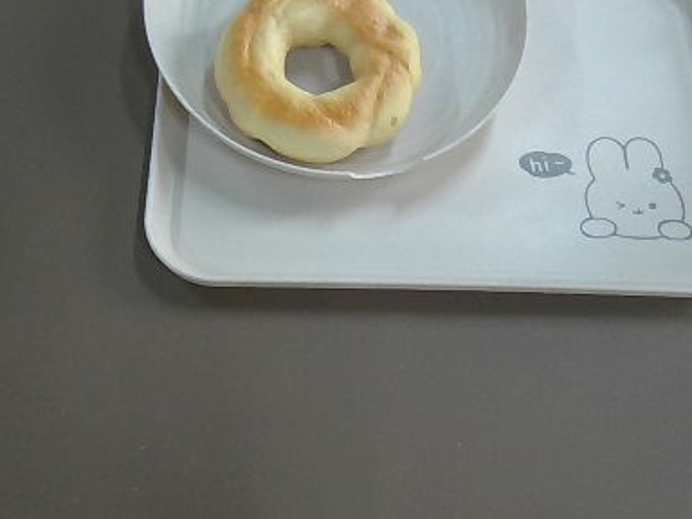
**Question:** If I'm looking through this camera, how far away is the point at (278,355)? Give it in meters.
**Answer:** 0.387

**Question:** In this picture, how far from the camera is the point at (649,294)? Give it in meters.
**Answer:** 0.407

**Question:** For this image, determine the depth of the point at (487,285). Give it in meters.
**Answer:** 0.399

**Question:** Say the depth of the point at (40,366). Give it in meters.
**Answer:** 0.377

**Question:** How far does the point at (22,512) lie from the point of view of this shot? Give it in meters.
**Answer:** 0.347

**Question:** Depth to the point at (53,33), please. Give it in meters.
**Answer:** 0.463

